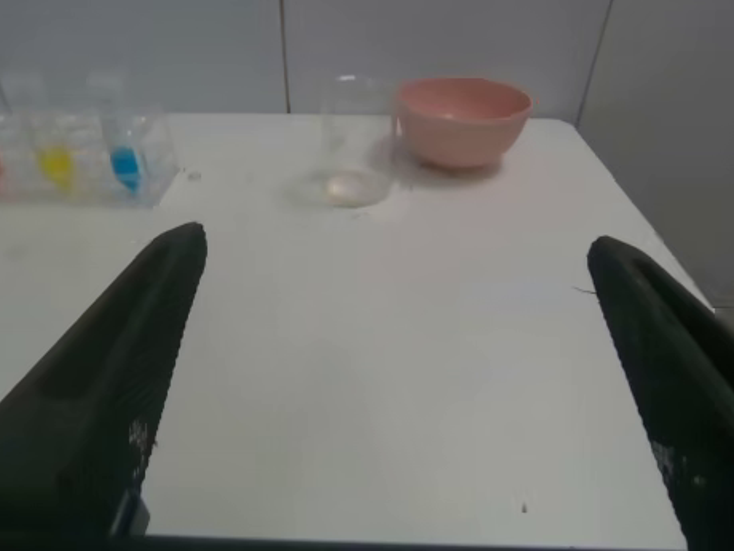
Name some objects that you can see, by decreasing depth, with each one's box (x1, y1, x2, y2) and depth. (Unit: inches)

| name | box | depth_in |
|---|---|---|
| test tube | [3, 73, 75, 193] | 27.8 |
| clear glass beaker | [319, 75, 397, 208] | 26.2 |
| pink bowl | [397, 78, 533, 169] | 20.0 |
| test tube | [88, 72, 144, 193] | 19.6 |

